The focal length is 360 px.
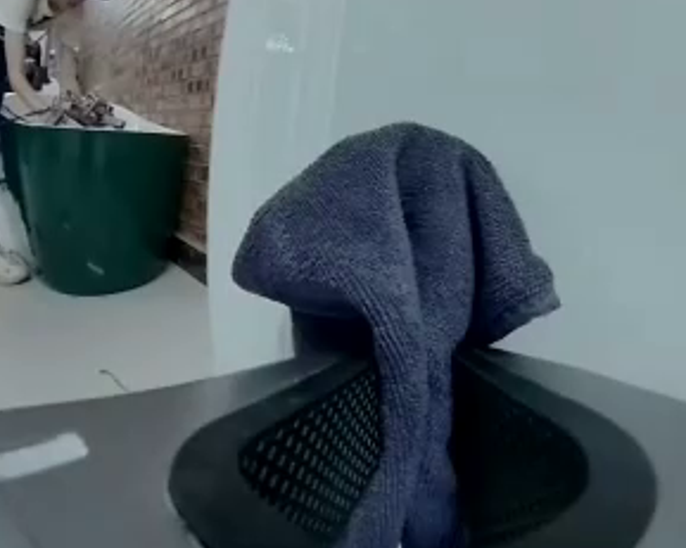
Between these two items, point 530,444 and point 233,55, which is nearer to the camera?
point 530,444

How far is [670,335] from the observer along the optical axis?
0.076 metres

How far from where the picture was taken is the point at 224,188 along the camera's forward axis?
20.1 centimetres

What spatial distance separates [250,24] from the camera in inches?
6.29

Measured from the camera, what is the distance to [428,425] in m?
0.102

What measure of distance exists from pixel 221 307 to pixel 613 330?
0.210 m

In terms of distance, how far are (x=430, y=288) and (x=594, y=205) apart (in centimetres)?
5.2

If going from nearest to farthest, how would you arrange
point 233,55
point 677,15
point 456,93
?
1. point 677,15
2. point 456,93
3. point 233,55

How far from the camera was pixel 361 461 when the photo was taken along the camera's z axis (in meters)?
0.101

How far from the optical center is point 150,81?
57.17 inches

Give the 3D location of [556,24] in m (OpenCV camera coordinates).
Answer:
(0.060, -0.070, 0.074)

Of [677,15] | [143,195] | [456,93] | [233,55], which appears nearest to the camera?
[677,15]

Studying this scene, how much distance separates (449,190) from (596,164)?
0.043m

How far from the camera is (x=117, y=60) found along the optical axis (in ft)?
5.999

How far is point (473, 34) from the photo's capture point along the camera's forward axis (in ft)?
0.300

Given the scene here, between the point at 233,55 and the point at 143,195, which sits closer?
the point at 233,55

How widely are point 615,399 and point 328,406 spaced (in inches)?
2.52

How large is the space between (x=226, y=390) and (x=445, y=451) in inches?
2.63

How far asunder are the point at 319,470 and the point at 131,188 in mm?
1162

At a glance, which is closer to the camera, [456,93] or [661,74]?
[661,74]

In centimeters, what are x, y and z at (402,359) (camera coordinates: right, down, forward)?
(1.5, 2.3, 9.6)

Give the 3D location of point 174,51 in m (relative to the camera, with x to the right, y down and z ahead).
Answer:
(-0.725, -0.840, 1.247)

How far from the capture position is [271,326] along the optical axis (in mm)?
197
